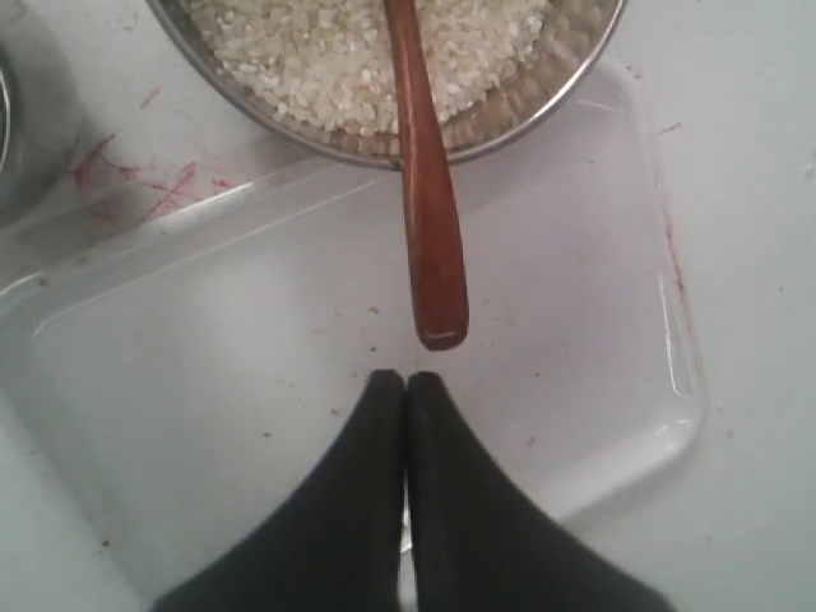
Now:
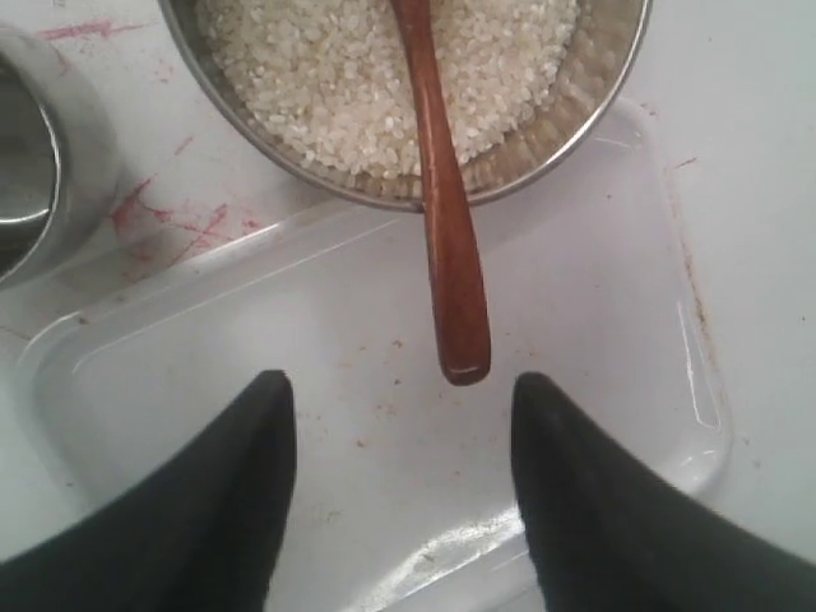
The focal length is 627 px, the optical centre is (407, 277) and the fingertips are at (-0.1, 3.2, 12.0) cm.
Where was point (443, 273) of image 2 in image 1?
[420, 235]
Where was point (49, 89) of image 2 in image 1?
[2, 30]
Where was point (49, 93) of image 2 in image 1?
[0, 33]
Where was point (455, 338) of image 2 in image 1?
[432, 303]
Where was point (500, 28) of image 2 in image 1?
out of view
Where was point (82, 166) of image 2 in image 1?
[36, 114]
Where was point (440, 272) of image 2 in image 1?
[417, 234]
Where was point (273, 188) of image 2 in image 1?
[245, 145]
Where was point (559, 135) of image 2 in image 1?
[541, 93]
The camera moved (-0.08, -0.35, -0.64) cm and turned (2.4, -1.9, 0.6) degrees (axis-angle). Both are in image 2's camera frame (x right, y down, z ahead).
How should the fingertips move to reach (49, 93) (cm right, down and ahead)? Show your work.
Match in image 1: (0, 33)
Lens distortion: small
With the camera's turn undone = (0, 33) rotated by (-2.4, 1.9, -0.6) degrees = (32, 71)
Shift in y = 71 − 93 = -22 px
Pixels from centre = 71 − 277 = -206 px
Depth = (focal length × move down − pixels from centre × move ahead) ÷ shift = (627 × (-0.35) − (-206) × (-0.64)) ÷ (-22) = (-219.45 − 131.84) ÷ (-22) = -351.29 ÷ (-22) = 16.0 cm
Right of the camera ≈ -9.0 cm
Down from the camera ≈ -4.6 cm
Offset = (right, down, depth) − fingertips = (-9.0, -4.6, 16.0) − (-0.1, 3.2, 12.0) = (-8.9, -7.8, 4.0) cm
Between the fingers? no
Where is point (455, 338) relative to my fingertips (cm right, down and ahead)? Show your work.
Match in image 1: (432, 303)
Lens distortion: small
With the camera's turn undone = (432, 303) rotated by (-2.4, 1.9, -0.6) degrees = (453, 329)
Shift in y = 329 − 338 = -9 px, too small to triangulate
Depth ≈ 17.9 cm
Right of the camera = (x − centre x) × depth ÷ focal length = (455 − 407) × 17.9 ÷ 627 = 1.4 cm
Down from the camera = (y − centre y) × depth ÷ focal length = (338 − 277) × 17.9 ÷ 627 = 1.7 cm
Offset = (right, down, depth) − fingertips = (1.4, 1.7, 17.9) − (-0.1, 3.2, 12.0) = (1.5, -1.5, 5.9) cm
Between the fingers? no
